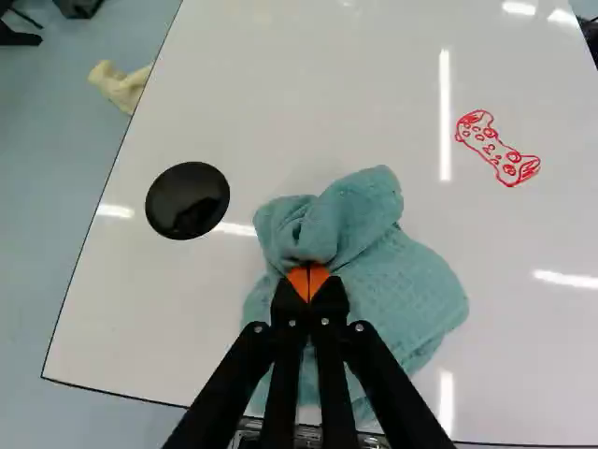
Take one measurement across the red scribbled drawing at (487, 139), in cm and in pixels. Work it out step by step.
True size ≈ 10.0 cm
Opposite edges: (462, 117), (529, 178)
Apparent size = √((529 − 462)² + (178 − 117)²) = 91 px
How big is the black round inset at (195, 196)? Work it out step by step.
True size ≈ 9.0 cm
Opposite edges: (148, 220), (226, 181)
Apparent size = √((226 − 148)² + (220 − 181)²) = 87 px
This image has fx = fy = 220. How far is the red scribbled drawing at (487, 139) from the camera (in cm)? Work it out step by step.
Depth = focal length × true size / apparent size = 220 × 10.0 / 91 = 24.2 cm
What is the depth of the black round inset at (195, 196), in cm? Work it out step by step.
Depth = focal length × true size / apparent size = 220 × 9.0 / 87 = 22.8 cm
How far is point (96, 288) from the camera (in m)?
0.213
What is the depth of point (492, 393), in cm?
18.5
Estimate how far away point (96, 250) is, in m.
0.223
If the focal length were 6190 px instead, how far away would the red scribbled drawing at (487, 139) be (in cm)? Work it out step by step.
Depth = focal length × true size / apparent size = 6190 × 10.0 / 91 = 680.2 cm
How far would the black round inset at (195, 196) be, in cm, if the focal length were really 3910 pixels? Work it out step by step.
Depth = focal length × true size / apparent size = 3910 × 9.0 / 87 = 404.5 cm
